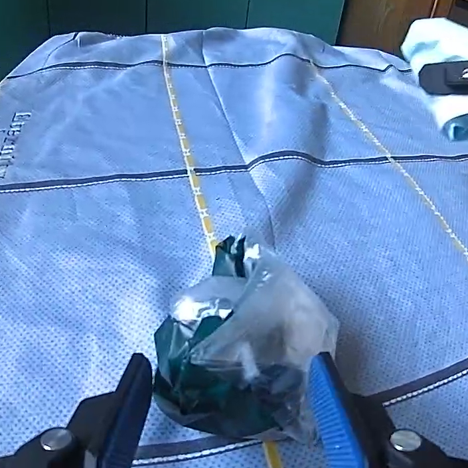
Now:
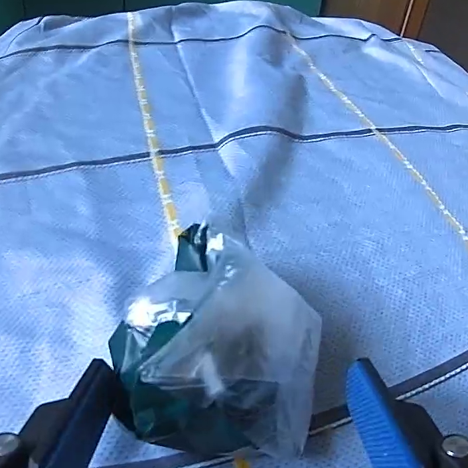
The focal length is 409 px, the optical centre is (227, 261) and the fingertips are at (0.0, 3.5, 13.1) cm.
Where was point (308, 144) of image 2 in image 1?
[329, 169]
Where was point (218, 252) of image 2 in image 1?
[254, 260]
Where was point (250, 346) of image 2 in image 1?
[282, 339]
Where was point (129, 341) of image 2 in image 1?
[175, 333]
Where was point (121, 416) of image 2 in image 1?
[167, 397]
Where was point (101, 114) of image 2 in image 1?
[139, 130]
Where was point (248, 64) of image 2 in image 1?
[275, 90]
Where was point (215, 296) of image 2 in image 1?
[253, 296]
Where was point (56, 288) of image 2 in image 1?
[103, 287]
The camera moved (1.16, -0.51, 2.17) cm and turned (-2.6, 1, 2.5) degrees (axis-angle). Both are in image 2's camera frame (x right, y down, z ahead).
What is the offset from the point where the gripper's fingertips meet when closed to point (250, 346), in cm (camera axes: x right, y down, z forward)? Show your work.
Same point in image 1: (282, 339)
Lens distortion: small
Corrected for the turn = (282, 339) rotated by (2.6, -1, -2.5) degrees = (277, 317)
Shift in y = 317 - 346 = -29 px
Pixels from centre = 317 - 261 = 56 px
Depth = (focal length * move down - pixels from centre * move ahead) / shift = (409 * (-0.51) - 56 * 2.17) / (-29) = (-208.59 - 121.52) / (-29) = -330.11 / (-29) = 11.4 cm
Right of the camera = (x - centre x) * depth / focal length = (250 - 227) * 11.4 / 409 = 0.6 cm
Down from the camera = (y - centre y) * depth / focal length = (346 - 261) * 11.4 / 409 = 2.4 cm
Offset = (right, down, depth) - fingertips = (0.6, 2.4, 11.4) - (0.0, 3.5, 13.1) = (0.6, -1.1, -1.7) cm
Between the fingers? maybe
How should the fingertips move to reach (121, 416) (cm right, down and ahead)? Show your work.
Same point in image 1: (167, 397)
Lens distortion: too large to triangulate
Estimated depth ≈ 11.1 cm
Right of the camera ≈ -3.1 cm
Down from the camera ≈ 4.6 cm
Offset = (right, down, depth) - fingertips = (-3.1, 4.6, 11.1) - (0.0, 3.5, 13.1) = (-3.1, 1.1, -2.0) cm
Between the fingers? maybe
